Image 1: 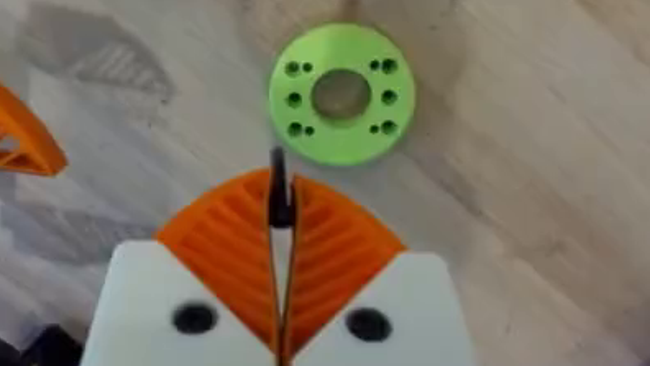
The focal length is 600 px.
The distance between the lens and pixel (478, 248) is 43.2 cm.
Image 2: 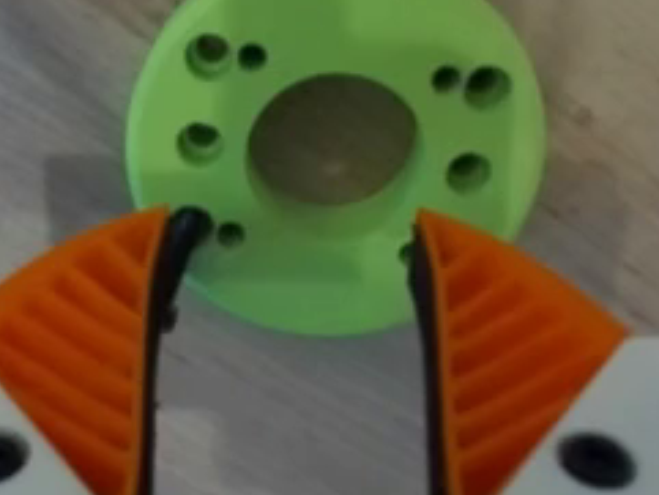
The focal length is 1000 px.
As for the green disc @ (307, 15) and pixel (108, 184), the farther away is pixel (108, 184).
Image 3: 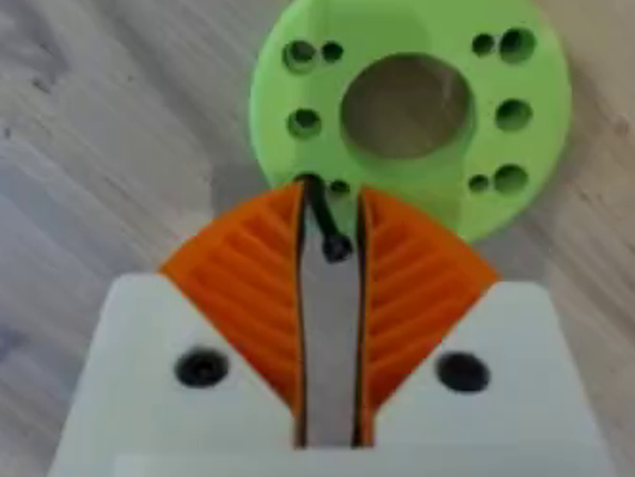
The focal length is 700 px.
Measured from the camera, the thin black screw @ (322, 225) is 21.2 cm away.
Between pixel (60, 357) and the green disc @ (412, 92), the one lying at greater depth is pixel (60, 357).
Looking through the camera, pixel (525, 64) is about 18.3 cm away.
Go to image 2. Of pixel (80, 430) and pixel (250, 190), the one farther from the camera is pixel (250, 190).
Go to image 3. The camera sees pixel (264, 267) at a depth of 16.7 cm.
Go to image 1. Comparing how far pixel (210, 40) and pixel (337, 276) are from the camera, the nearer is pixel (337, 276).
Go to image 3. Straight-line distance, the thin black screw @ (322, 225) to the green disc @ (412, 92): 4.8 cm.
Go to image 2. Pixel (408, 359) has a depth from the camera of 25.6 cm.
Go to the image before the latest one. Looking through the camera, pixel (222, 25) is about 19.9 cm away.
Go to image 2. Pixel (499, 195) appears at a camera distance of 21.7 cm.
